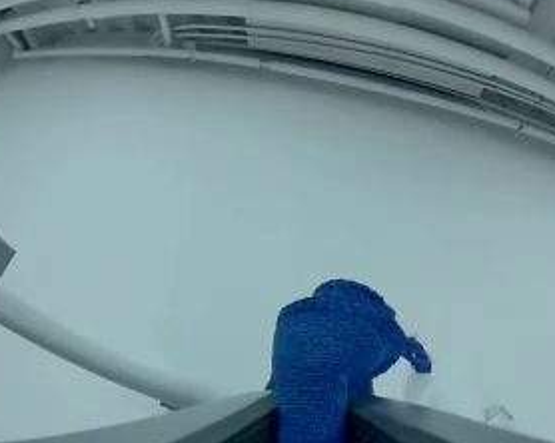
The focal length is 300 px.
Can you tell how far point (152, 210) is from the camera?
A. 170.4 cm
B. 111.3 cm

B.

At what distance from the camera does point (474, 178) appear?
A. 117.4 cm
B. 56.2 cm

A.

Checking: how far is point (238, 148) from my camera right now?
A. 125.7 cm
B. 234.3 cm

A.

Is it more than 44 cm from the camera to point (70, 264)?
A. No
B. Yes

B.

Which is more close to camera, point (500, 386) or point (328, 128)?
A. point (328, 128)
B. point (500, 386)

B.

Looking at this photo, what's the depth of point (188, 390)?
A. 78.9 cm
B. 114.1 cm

A.

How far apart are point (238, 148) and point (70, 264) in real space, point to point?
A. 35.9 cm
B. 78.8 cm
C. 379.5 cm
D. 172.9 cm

B.

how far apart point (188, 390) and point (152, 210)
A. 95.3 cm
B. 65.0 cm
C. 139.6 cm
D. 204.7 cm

B.

